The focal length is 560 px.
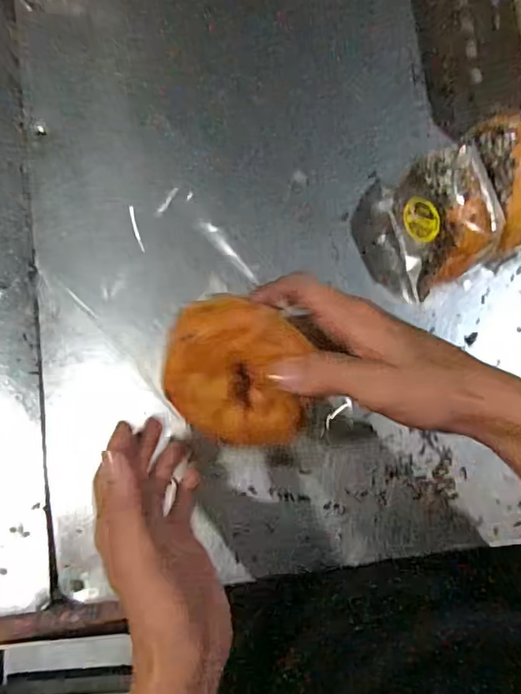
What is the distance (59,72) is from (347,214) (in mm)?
293

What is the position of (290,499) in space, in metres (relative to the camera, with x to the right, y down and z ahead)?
(0.024, 0.120, 0.436)

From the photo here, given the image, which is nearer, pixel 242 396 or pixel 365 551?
pixel 242 396

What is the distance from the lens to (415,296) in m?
0.45

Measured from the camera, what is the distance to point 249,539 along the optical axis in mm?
429

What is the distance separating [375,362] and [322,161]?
259 mm

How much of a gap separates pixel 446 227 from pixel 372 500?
21.2cm

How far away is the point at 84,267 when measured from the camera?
46.7 cm

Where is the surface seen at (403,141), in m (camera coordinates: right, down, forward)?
(0.123, -0.177, 0.477)

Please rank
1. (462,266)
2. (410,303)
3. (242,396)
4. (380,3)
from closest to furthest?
(242,396), (462,266), (410,303), (380,3)

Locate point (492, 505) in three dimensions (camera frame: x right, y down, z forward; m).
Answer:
(0.179, 0.123, 0.428)

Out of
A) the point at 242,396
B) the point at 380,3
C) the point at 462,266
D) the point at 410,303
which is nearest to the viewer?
the point at 242,396

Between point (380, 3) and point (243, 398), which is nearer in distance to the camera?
point (243, 398)

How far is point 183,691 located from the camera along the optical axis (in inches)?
11.25

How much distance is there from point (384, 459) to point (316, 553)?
9.0cm

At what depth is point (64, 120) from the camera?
495 millimetres

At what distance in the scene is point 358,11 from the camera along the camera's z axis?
1.684 feet

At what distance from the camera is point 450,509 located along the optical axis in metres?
0.43

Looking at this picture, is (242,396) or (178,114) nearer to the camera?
(242,396)

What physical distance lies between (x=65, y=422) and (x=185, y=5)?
391 millimetres

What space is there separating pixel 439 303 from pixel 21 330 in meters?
0.35

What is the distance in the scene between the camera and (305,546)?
430 mm

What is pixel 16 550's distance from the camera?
0.44 m
